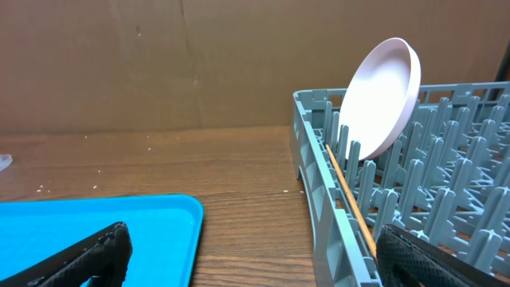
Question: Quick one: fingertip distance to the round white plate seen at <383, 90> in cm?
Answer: 36.9

